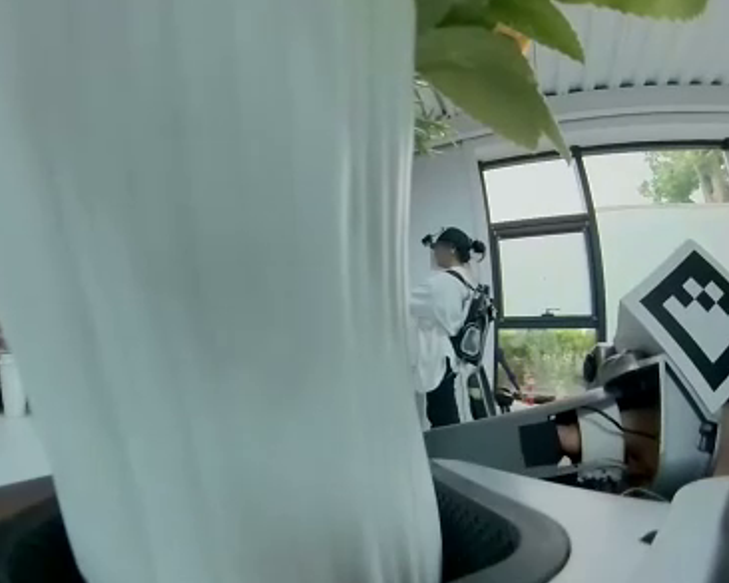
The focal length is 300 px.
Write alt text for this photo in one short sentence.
A large pale, ribbed object fills the left of the view, with a person standing near a window in the background.
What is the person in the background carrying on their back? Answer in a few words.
A backpack
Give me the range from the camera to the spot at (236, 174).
The depth is 0.05 m.
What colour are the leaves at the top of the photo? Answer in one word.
Green
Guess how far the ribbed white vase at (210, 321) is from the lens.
I'd estimate 0.05 m.
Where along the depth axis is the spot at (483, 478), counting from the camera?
Close to 0.08 m.
